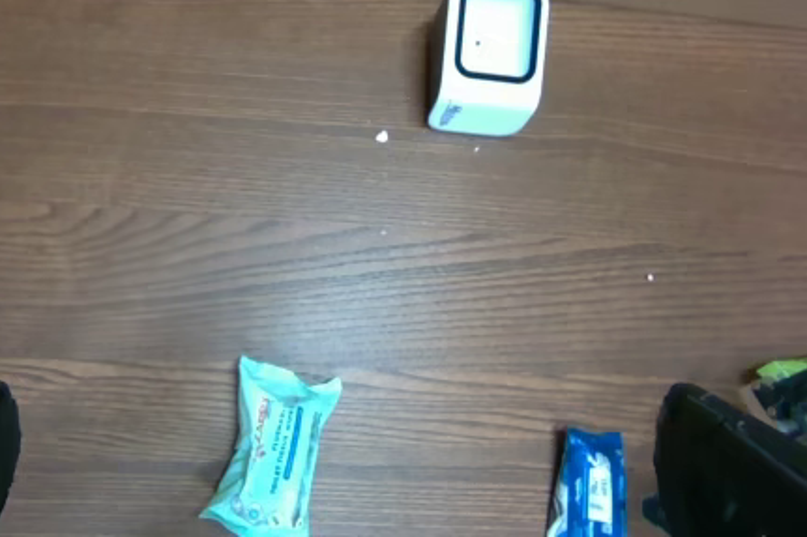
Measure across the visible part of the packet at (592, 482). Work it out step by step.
Actual size ≈ 5.1 cm
Edge pixels: (557, 482), (624, 482)
Size in pixels = 624 − 557 = 67 px
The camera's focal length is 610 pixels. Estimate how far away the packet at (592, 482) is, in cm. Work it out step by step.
Depth = focal length × actual size / size in pixels = 610 × 5.1 / 67 = 46.4 cm
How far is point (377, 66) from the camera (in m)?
0.575
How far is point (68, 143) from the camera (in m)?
0.510
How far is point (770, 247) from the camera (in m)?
0.581
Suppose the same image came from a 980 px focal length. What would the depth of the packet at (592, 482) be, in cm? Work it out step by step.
Depth = focal length × actual size / size in pixels = 980 × 5.1 / 67 = 74.6 cm
